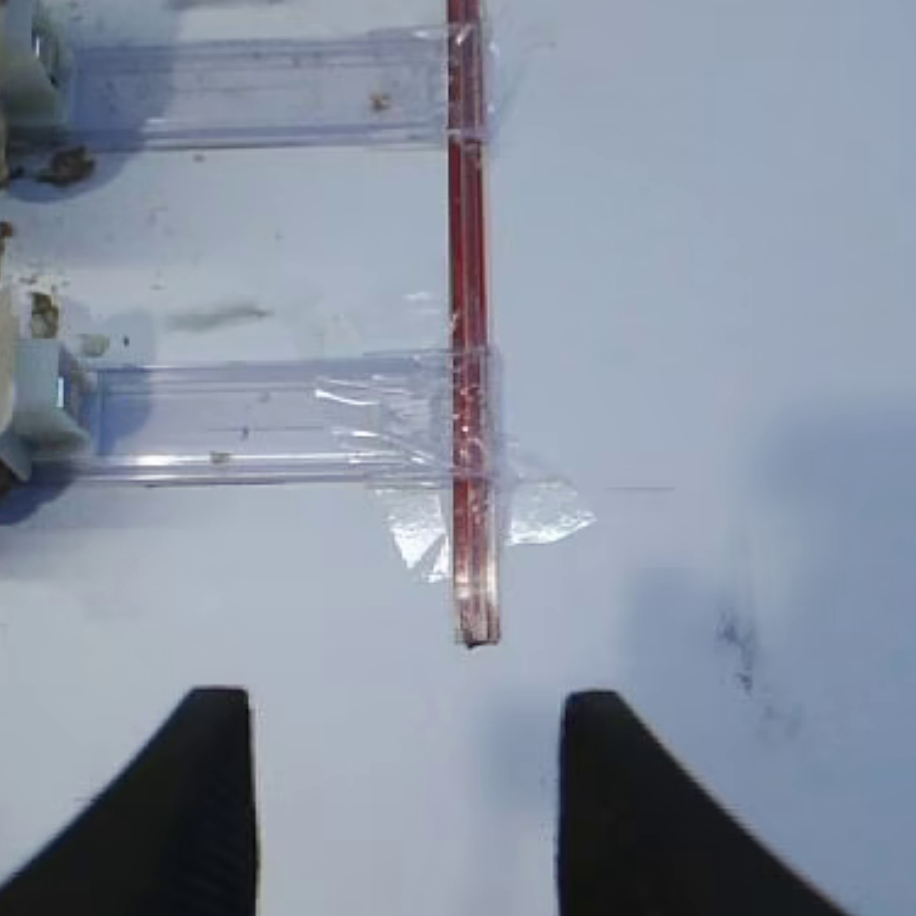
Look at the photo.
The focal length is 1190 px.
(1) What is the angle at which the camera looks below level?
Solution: 74 degrees.
